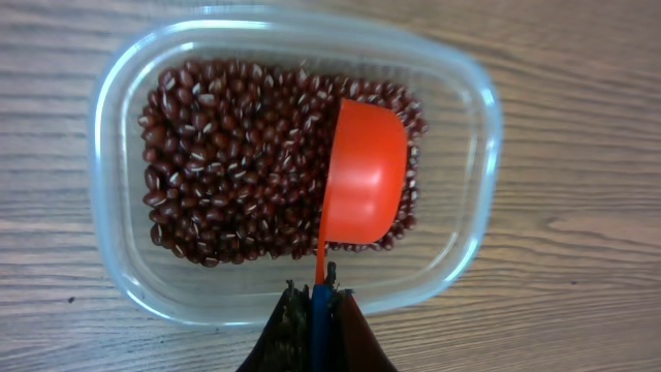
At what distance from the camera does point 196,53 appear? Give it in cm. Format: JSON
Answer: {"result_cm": 17}
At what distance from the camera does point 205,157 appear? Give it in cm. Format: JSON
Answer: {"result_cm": 14}
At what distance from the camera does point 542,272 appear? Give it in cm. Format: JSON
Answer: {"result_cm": 29}
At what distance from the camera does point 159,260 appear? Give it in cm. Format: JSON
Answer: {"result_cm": 19}
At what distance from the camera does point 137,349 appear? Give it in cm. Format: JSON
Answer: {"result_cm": 20}
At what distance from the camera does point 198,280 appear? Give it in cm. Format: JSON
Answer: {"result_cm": 20}
